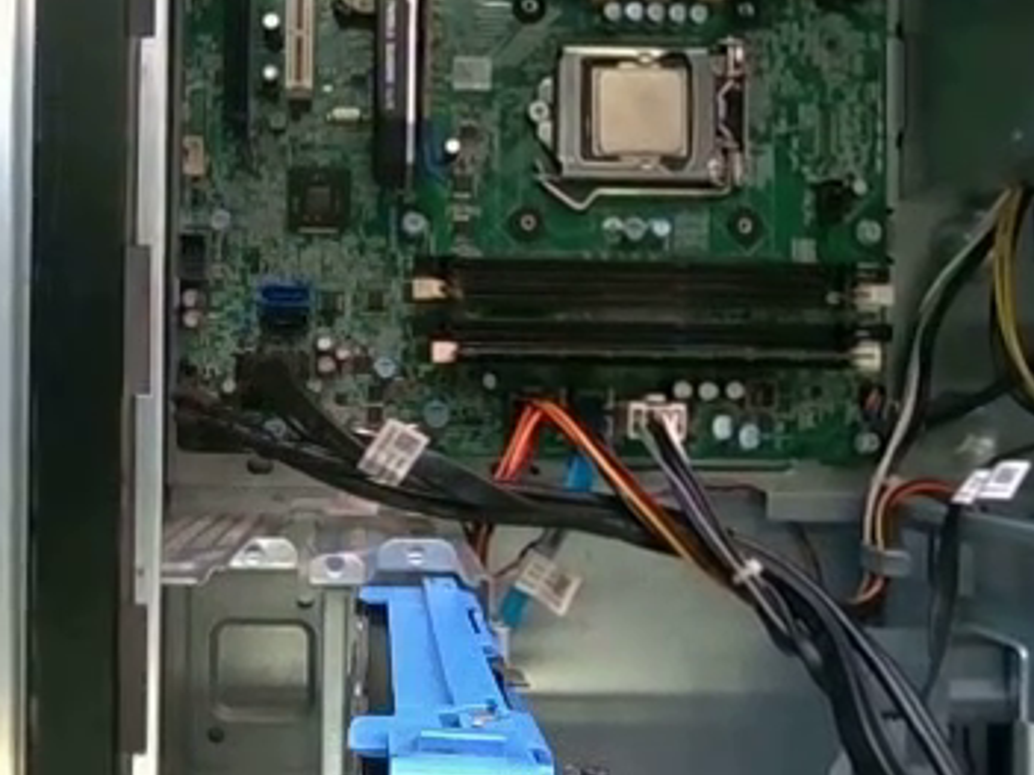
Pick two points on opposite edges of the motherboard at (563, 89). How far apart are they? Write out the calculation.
Physical size ≈ 24.1 cm
Edge pixels: (185, 81), (885, 96)
Size in the image = √((885 - 185)² + (96 - 81)²) = 700 px
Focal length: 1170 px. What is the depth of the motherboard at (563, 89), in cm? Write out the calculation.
Distance = focal length · physical size / size in the image = 1170 · 24.1 / 700 = 40.3 cm
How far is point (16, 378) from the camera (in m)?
0.412
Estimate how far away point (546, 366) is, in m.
0.392
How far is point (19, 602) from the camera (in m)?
0.413
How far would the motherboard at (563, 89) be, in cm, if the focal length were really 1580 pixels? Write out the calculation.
Distance = focal length · physical size / size in the image = 1580 · 24.1 / 700 = 54.4 cm
